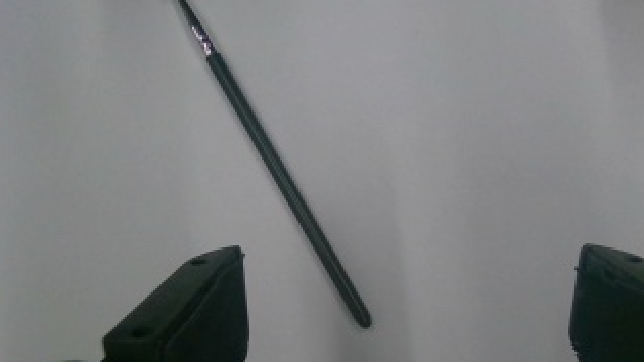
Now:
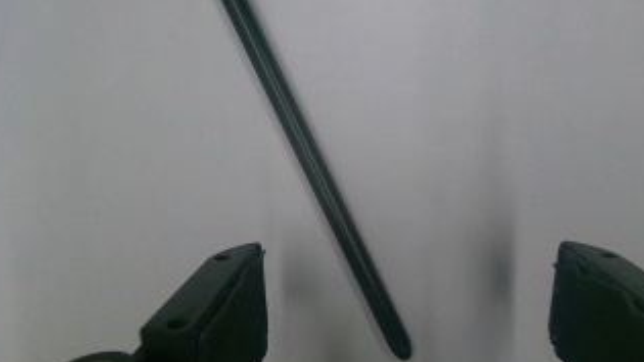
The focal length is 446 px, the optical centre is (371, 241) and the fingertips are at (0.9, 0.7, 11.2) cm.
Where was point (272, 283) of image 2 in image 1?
[253, 287]
